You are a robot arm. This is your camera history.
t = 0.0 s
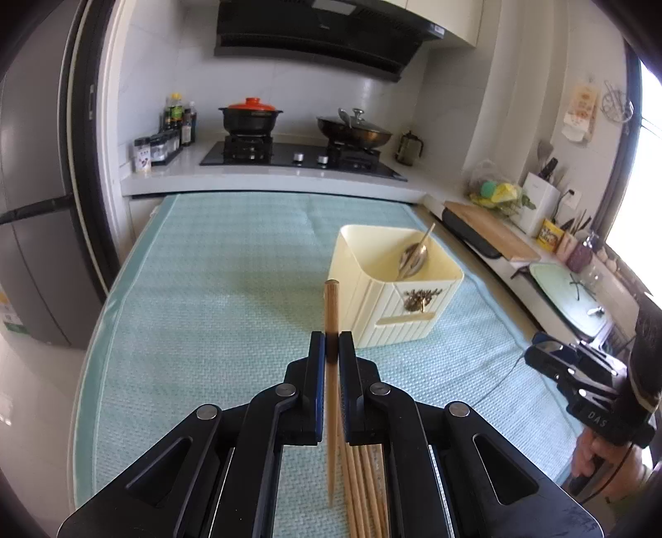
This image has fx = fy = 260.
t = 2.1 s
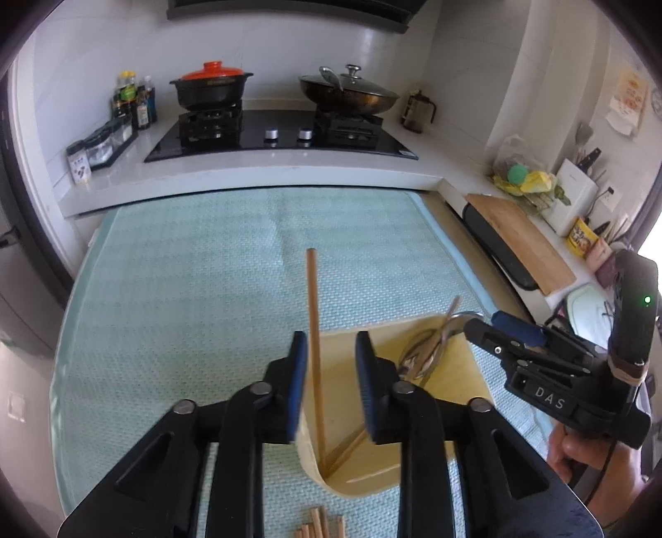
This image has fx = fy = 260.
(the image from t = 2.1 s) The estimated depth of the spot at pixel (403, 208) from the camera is 0.566 meters.
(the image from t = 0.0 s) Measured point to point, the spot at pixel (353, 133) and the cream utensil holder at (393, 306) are 0.762 meters apart.
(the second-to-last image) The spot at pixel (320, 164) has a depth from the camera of 0.841 meters.
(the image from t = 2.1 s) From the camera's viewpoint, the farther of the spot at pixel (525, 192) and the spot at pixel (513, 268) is the spot at pixel (525, 192).
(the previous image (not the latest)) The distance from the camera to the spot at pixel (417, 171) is 1.132 meters.
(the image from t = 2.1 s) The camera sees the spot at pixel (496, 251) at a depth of 0.478 meters.
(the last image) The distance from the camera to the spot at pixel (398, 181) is 0.602 meters.
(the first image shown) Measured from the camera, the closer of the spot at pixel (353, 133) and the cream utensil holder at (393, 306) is the cream utensil holder at (393, 306).
